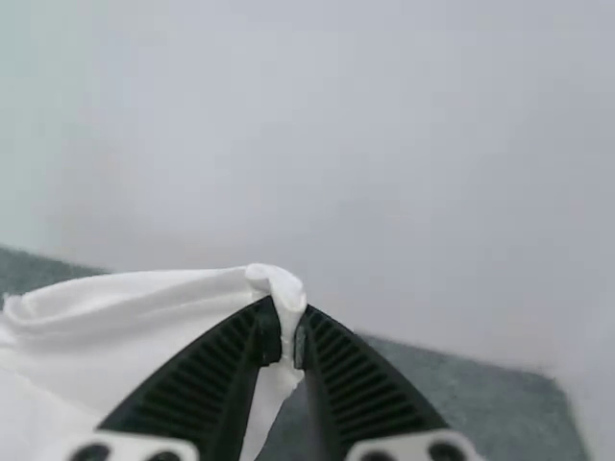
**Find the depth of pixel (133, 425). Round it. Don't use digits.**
eight centimetres

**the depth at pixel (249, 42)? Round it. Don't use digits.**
thirty-five centimetres

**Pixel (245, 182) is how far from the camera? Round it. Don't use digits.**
forty-four centimetres

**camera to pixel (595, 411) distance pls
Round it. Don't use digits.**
fifty-six centimetres

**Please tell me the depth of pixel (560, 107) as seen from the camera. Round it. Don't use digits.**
thirty-seven centimetres

